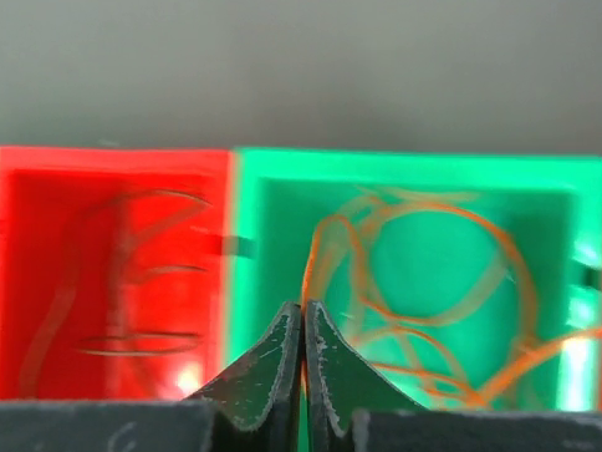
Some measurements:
Question: Along the viewing direction, how far away is pixel 404,270?
1) 11.2 cm
2) 22.9 cm
Answer: 2

Question: Estimate the distance that separates pixel 32,356 and pixel 263,361.
1) 26.9 cm
2) 9.8 cm
3) 19.2 cm
4) 13.7 cm
Answer: 3

Question: More than 50 cm between the camera and pixel 32,356?
1) Yes
2) No
Answer: 2

Question: What's the depth to pixel 66,98?
1) 30.6 cm
2) 21.3 cm
Answer: 1

Question: Depth-wise, which is further back, pixel 250,419 or pixel 263,361?
1) pixel 263,361
2) pixel 250,419
Answer: 1

Question: I'd like the distance from the camera to pixel 251,189.
1) 10.1 cm
2) 17.5 cm
3) 30.2 cm
Answer: 2

Question: distance camera pixel 371,237
1) 5.7 cm
2) 23.4 cm
3) 11.5 cm
Answer: 2

Question: What's the as-the-crow-flies distance from pixel 371,237 to pixel 404,270?
1) 4.1 cm
2) 2.3 cm
Answer: 2

